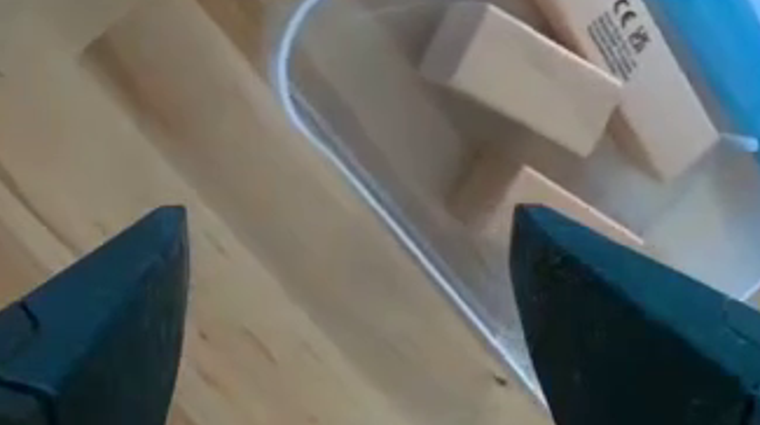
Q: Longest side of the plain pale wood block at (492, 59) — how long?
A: About 66 mm, I think.
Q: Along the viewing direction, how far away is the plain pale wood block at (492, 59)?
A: The depth is 250 mm.
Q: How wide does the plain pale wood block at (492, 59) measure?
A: 29 mm or so.
